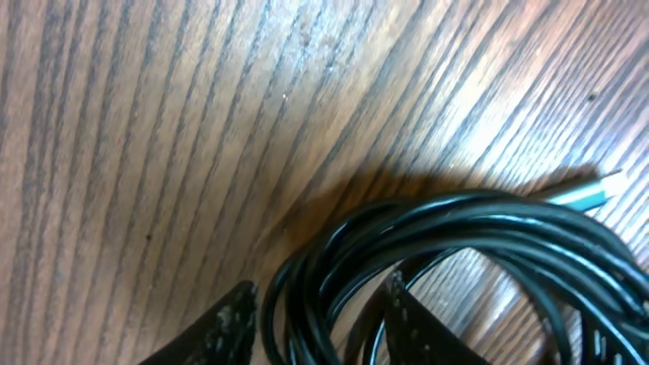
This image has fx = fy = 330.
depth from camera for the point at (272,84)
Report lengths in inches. 4.0 inches.
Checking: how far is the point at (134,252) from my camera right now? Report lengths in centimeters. 11.4 centimeters.
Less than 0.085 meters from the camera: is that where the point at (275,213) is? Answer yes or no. No.
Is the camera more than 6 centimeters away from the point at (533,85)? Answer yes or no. Yes.
